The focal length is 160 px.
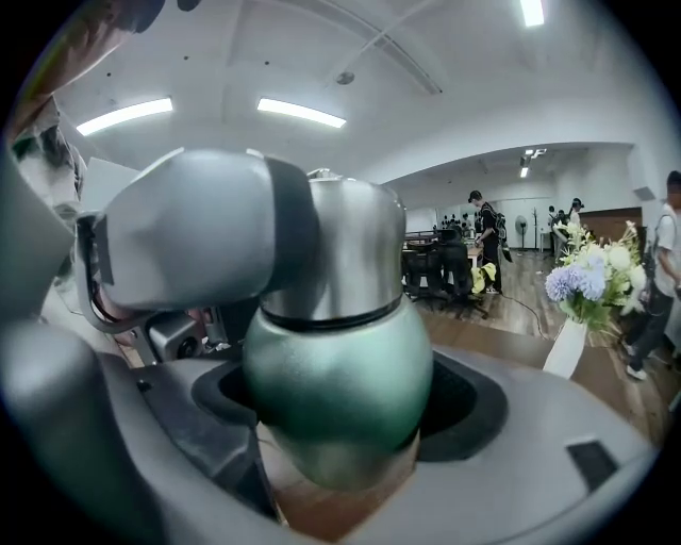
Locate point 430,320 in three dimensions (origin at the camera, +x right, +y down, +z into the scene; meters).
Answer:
(0.384, 0.229, 0.643)

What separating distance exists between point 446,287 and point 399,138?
2.630 m

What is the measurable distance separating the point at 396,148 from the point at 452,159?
1062mm

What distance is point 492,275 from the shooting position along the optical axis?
1374mm

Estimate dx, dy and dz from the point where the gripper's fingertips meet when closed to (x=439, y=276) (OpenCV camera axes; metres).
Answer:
(1.216, 0.036, 1.734)

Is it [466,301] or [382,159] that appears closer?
[466,301]

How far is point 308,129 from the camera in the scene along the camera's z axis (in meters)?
2.770

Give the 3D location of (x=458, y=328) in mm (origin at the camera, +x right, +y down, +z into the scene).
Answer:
(460, 238, 545)

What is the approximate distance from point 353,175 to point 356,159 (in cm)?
37.4

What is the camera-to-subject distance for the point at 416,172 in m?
2.435

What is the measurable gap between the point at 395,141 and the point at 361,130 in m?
0.902

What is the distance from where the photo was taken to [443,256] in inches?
65.04

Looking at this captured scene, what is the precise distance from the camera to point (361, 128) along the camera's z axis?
2.733 meters

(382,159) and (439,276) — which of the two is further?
(382,159)

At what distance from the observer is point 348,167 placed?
3439 millimetres

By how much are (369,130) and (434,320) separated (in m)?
3.654

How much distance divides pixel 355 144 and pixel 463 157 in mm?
2254

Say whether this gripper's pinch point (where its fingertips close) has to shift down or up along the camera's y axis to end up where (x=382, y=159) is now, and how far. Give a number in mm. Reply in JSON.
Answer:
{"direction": "up", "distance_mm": 2214}

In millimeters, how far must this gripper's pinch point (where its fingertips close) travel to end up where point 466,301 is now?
2618

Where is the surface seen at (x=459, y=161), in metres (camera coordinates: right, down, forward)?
(1.776, -1.660, 1.877)

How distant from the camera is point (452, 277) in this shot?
166.9cm

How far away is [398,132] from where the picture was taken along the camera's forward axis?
2.273m

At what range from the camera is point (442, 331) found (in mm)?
551
